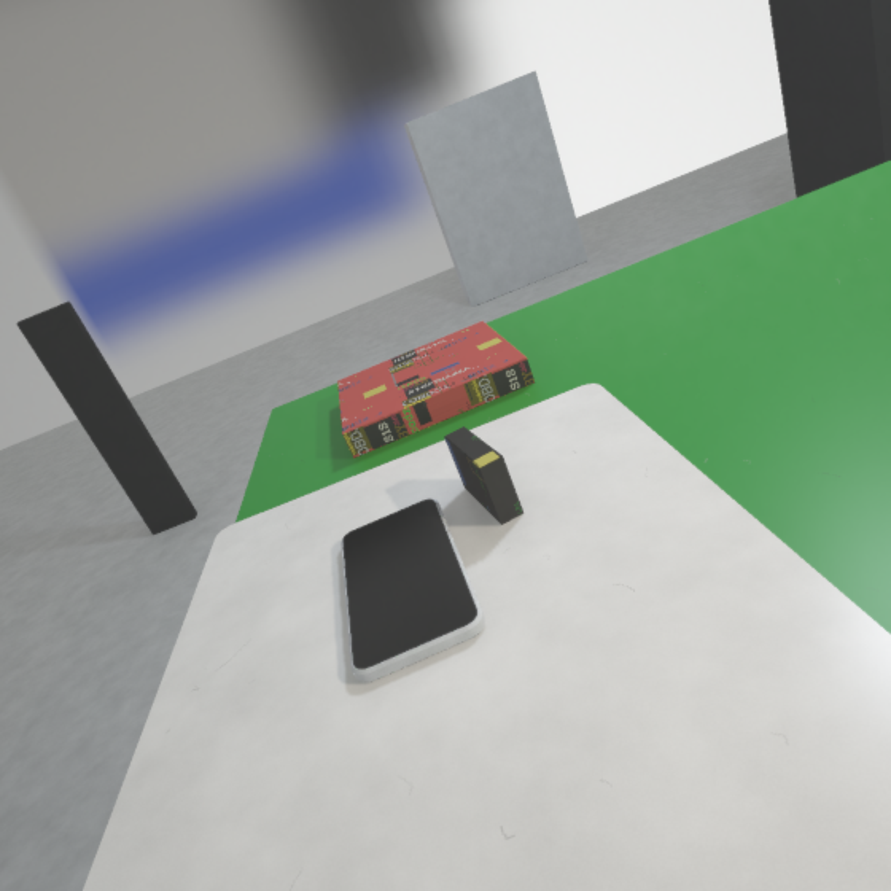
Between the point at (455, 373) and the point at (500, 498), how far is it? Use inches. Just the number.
9.3
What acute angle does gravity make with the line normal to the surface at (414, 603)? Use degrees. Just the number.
0
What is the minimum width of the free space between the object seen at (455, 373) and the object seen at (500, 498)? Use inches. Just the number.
5.3
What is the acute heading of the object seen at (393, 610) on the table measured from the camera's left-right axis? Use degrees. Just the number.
79
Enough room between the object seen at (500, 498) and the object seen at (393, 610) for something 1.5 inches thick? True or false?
false
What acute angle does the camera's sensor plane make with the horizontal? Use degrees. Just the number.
67
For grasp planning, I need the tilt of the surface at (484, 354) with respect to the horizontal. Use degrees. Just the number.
0
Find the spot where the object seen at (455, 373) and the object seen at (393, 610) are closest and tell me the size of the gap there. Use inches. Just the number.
5.6
